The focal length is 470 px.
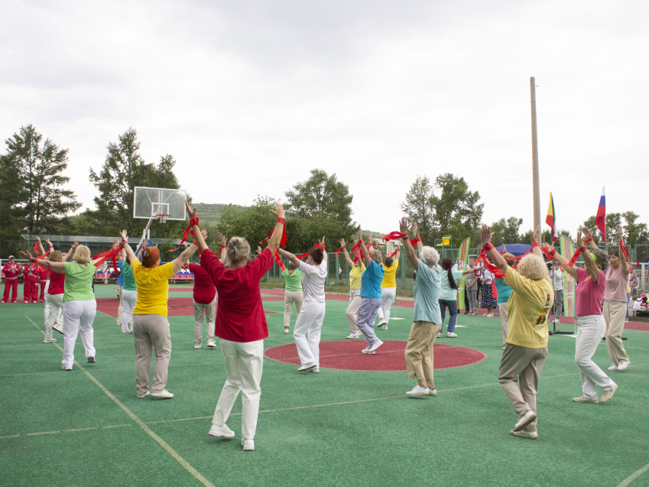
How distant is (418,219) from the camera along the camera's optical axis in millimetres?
73513

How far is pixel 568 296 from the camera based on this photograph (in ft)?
45.7

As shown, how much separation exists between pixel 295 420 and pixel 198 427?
40.8 inches

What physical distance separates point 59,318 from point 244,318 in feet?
32.5

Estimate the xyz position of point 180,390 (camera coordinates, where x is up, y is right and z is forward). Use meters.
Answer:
(-2.01, -1.98, 6.46)

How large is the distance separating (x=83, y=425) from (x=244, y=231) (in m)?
48.1

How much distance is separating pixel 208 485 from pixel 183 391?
2.96m

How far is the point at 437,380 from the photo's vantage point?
23.3 ft

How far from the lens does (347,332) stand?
12555mm

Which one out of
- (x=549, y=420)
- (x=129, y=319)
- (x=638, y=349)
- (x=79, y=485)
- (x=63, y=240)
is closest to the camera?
(x=79, y=485)

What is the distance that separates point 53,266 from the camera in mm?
7051

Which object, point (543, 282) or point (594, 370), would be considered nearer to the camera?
point (543, 282)

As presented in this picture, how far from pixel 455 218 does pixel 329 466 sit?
7118cm

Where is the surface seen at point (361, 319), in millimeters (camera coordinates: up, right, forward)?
(-1503, 720, 9282)

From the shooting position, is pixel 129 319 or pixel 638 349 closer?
pixel 638 349

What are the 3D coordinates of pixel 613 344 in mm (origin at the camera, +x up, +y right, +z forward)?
(-1657, 4741, 7754)

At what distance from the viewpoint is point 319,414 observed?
542cm

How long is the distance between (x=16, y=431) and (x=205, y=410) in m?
1.87

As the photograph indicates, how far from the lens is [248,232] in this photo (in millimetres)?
52462

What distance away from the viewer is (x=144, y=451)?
4.26 m

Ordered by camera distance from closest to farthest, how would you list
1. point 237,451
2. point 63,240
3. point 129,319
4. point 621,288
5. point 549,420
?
point 237,451 < point 549,420 < point 621,288 < point 129,319 < point 63,240

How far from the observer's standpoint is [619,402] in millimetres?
5991

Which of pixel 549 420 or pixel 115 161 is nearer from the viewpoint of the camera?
pixel 549 420
